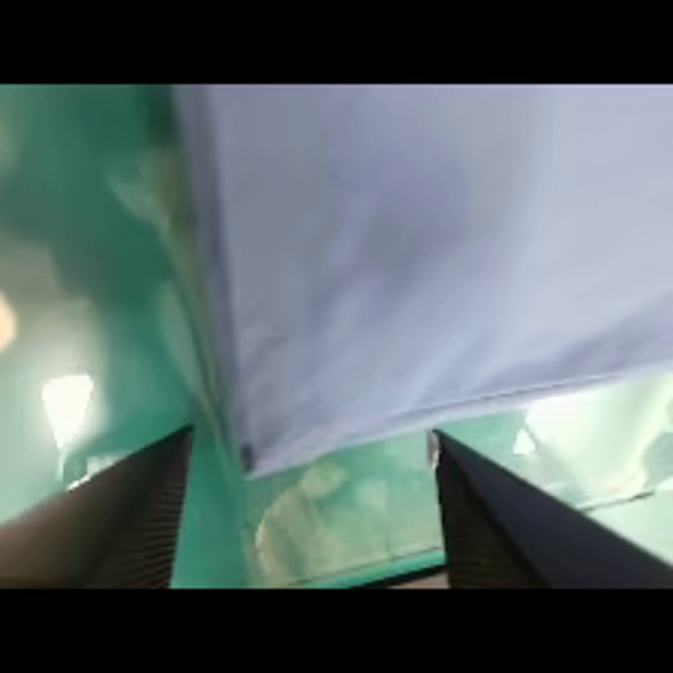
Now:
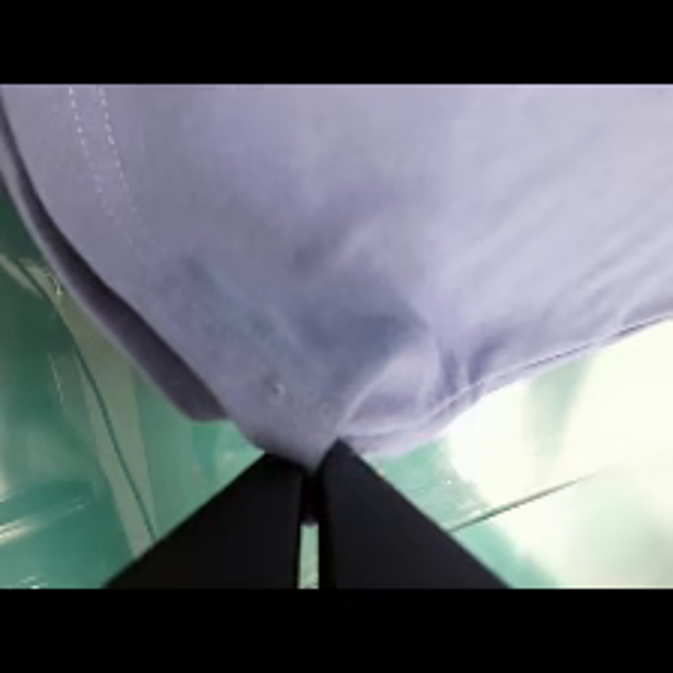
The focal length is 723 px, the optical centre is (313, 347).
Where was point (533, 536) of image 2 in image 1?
[644, 531]
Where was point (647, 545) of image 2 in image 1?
out of view
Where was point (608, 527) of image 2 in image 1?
out of view
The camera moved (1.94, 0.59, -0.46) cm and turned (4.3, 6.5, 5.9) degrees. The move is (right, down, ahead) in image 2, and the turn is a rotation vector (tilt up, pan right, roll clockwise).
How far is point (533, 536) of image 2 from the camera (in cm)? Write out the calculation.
In image 1: (644, 531)
Lens distortion: small
Corrected for the turn = (644, 531) rotated by (-4.3, -6.5, -5.9) degrees = (574, 550)
Parallax in x = 574 − 533 = 41 px
Pixels from centre = 574 − 313 = 261 px
Depth = (focal length × move right − pixels from centre × move ahead) / parallax = (723 × 1.94 − 261 × (-0.46)) / 41 = (1402.62 − (-120.06)) / 41 = 1522.68 / 41 = 37.1 cm
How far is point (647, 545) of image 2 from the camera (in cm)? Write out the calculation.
In image 1: out of view, so can't triangulate
Estimated depth ≈ 42.7 cm
